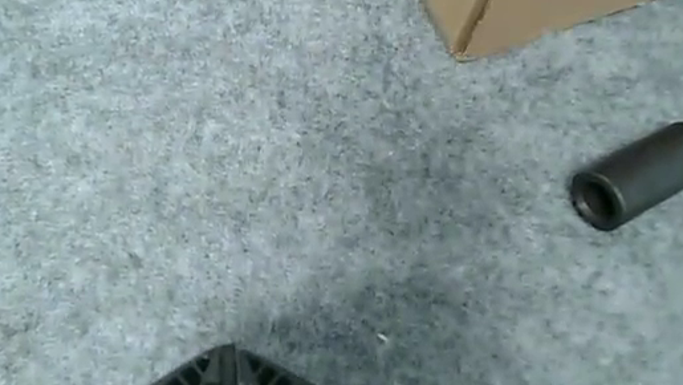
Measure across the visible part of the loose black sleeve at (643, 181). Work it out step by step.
Actual size ≈ 1.7 cm
Opposite edges: (626, 146), (655, 204)
Apparent size = √((655 - 626)² + (204 - 146)²) = 65 px
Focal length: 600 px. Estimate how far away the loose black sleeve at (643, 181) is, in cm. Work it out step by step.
Distance from the camera = focal length · actual size / apparent size = 600 · 1.7 / 65 = 15.7 cm
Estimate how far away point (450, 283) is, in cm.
16.4
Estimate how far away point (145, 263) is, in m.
0.163
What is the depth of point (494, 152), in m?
0.176
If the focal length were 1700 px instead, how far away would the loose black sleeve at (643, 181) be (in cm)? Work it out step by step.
Distance from the camera = focal length · actual size / apparent size = 1700 · 1.7 / 65 = 44.5 cm
